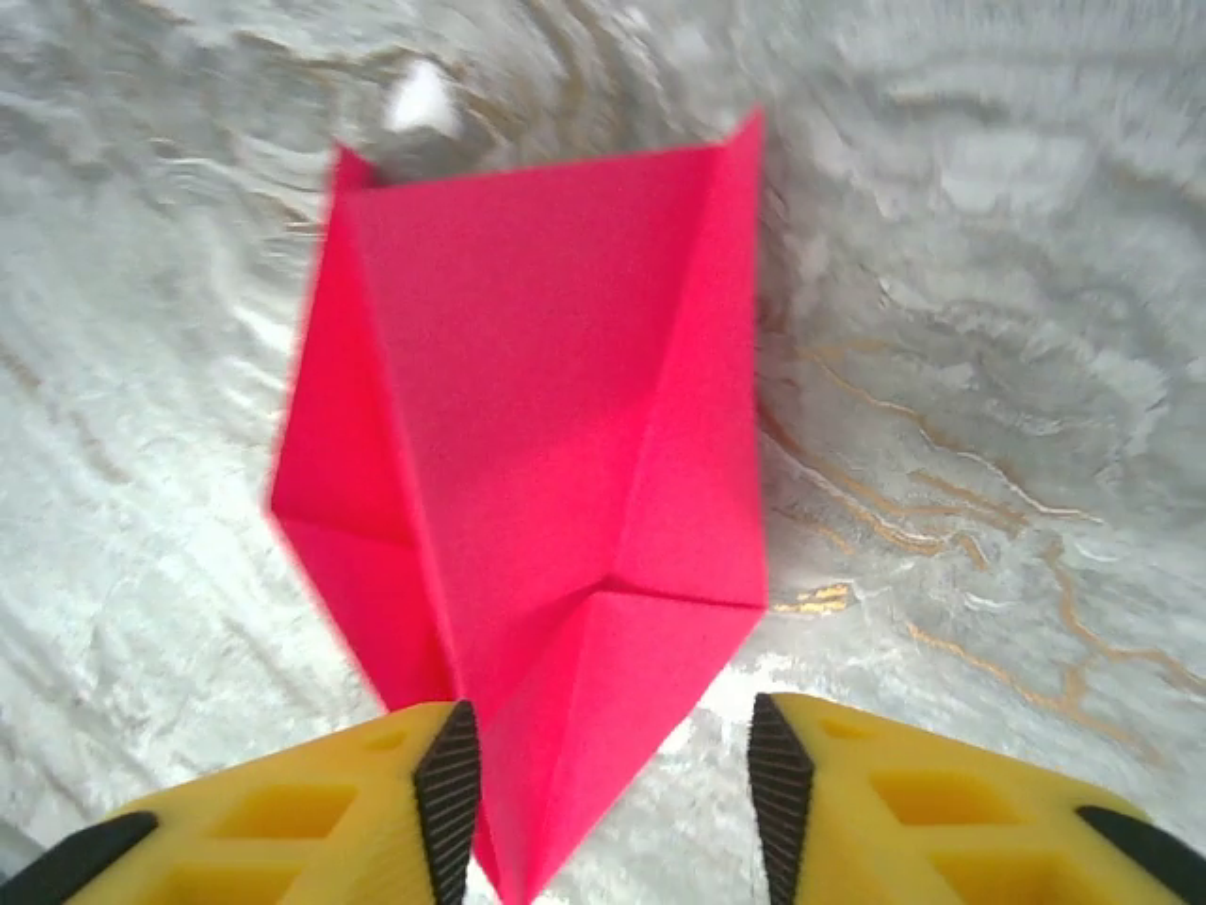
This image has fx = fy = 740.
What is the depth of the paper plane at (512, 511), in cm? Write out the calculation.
Physical size ≈ 10.3 cm
Edges: (274, 514), (758, 508)
Size in pixels = √((758 - 274)² + (514 - 508)²) = 484 px
Distance from the camera = focal length × physical size / size in pixels = 740 × 10.3 / 484 = 15.7 cm
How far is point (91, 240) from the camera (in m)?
0.238
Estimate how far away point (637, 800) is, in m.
0.181
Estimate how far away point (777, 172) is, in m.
0.150
